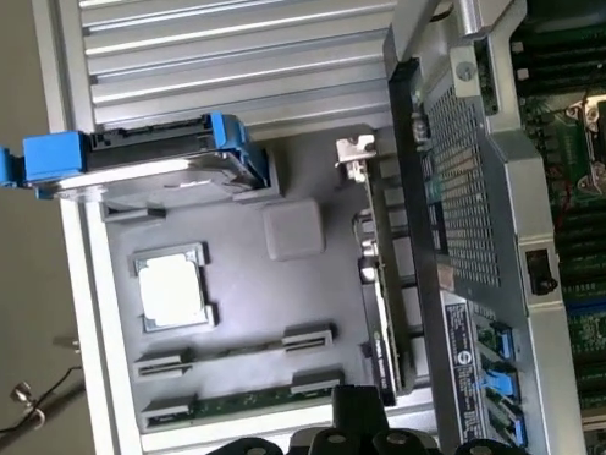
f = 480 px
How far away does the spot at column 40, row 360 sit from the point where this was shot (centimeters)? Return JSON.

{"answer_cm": 122.5}

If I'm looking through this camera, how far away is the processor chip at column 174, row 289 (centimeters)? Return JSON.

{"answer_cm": 36.2}

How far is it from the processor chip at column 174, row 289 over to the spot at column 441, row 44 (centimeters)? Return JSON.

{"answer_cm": 25.6}

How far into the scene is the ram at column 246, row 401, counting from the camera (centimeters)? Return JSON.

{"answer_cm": 36.4}

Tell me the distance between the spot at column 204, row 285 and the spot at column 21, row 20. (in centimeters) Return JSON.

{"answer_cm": 124.9}

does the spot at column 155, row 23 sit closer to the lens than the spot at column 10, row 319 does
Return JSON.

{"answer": true}

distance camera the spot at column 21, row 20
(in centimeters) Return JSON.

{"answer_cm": 125.8}

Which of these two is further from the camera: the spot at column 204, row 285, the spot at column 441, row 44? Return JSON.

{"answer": "spot at column 204, row 285"}

